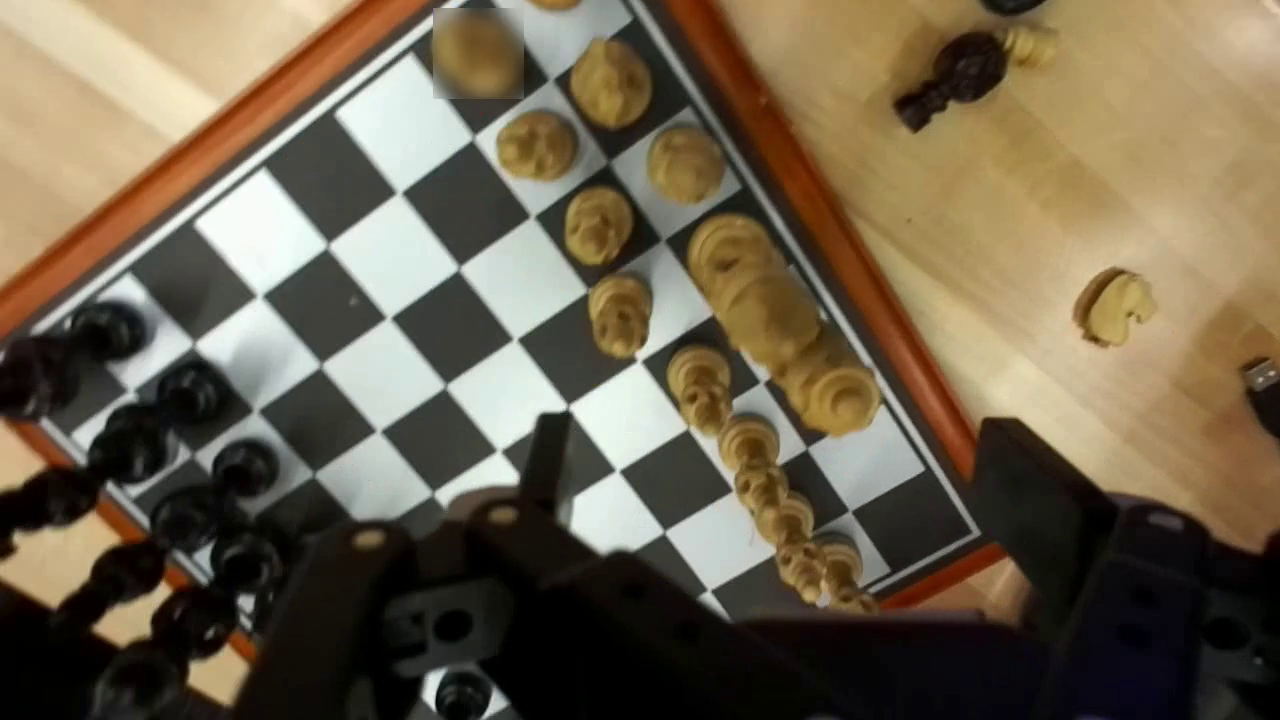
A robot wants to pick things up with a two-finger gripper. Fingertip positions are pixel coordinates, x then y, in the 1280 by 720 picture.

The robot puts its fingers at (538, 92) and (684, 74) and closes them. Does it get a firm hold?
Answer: No

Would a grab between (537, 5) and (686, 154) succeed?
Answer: No

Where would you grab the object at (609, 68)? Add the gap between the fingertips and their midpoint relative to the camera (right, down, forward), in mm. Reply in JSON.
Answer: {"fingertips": [[606, 139], [615, 25]], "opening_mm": 42, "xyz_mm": [-12, -109, 288]}

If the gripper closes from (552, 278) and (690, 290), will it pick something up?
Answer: No

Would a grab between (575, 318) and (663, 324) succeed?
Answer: Yes

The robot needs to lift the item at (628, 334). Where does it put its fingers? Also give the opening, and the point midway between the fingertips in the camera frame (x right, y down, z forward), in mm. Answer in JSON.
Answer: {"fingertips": [[569, 318], [672, 310]], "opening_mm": 44, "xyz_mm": [-9, -20, 312]}

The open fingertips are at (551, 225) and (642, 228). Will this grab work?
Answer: Yes

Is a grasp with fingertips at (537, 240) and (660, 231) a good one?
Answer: Yes

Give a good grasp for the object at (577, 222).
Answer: [[534, 230], [661, 222]]

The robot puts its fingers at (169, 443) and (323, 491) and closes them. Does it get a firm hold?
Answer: No

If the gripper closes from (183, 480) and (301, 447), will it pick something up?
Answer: No

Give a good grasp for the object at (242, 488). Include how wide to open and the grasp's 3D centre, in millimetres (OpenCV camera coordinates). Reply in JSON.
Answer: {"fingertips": [[239, 426], [253, 509]], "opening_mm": 42, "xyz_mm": [-182, 50, 340]}

